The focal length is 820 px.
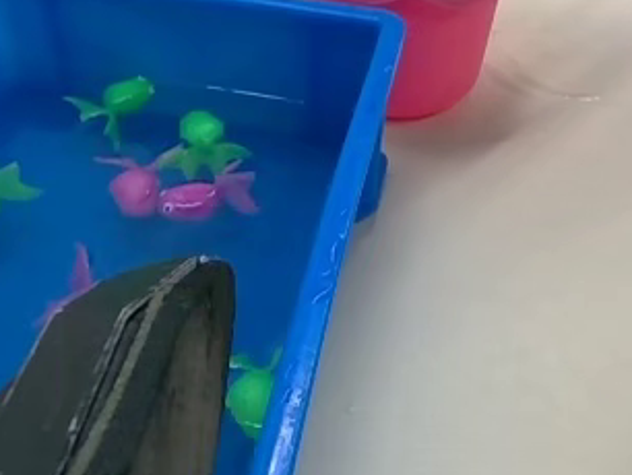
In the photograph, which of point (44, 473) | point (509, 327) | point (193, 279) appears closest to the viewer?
point (44, 473)

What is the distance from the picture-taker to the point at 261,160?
373 mm

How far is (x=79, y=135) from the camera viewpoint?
0.38m

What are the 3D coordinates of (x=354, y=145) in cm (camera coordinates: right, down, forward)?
(1.3, -3.2, 27.9)

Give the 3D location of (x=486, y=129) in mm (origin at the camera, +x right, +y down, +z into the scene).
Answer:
(90, -58, 427)

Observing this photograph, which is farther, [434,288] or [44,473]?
[434,288]

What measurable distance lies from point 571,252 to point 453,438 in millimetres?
117

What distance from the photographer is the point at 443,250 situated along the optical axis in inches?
14.21

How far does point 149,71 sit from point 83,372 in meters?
0.33

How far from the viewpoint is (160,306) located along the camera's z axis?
7.6cm

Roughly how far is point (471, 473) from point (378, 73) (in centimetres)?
15.2

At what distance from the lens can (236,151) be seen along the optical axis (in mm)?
374

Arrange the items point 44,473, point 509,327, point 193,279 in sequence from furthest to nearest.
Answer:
point 509,327, point 193,279, point 44,473

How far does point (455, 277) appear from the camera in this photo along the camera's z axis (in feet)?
1.15

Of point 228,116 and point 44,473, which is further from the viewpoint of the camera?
point 228,116

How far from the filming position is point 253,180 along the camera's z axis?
36.3cm

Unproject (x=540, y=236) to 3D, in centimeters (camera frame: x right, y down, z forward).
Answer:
(10.4, -0.1, 37.2)

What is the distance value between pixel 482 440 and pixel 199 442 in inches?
9.19

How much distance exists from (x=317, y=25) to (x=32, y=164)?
137 mm

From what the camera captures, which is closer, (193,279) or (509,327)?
(193,279)

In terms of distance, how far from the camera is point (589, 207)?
38.8cm

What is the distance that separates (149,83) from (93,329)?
0.33 metres

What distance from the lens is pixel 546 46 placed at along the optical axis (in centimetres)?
48.9
